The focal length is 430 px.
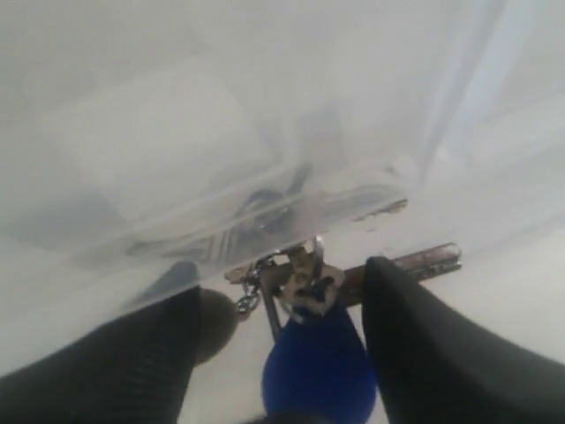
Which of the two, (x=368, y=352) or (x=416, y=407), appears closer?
(x=416, y=407)

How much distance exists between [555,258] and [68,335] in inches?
8.36

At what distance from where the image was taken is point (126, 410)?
0.064 m

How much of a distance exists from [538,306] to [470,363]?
142mm

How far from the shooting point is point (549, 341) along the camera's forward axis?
17.6 cm

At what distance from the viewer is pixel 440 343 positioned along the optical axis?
0.240 feet

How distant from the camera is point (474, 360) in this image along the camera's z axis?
0.067 meters

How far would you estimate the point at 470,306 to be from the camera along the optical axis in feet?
0.604

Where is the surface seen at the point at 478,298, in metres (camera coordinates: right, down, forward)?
(0.084, 0.045, 0.185)

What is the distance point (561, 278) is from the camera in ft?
0.607

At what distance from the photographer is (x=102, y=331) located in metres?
0.080

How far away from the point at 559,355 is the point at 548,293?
24 mm

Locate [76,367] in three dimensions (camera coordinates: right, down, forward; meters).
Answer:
(-0.030, 0.026, 0.065)

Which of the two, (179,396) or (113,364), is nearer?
(113,364)

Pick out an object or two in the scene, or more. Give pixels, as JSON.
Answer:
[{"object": "metal keys", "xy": [305, 281]}, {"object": "blue fob", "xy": [320, 366]}, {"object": "dark round tag", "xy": [216, 322]}]

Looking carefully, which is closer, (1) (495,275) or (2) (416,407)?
(2) (416,407)

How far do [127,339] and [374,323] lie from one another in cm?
5.6

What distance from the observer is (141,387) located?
0.072 meters
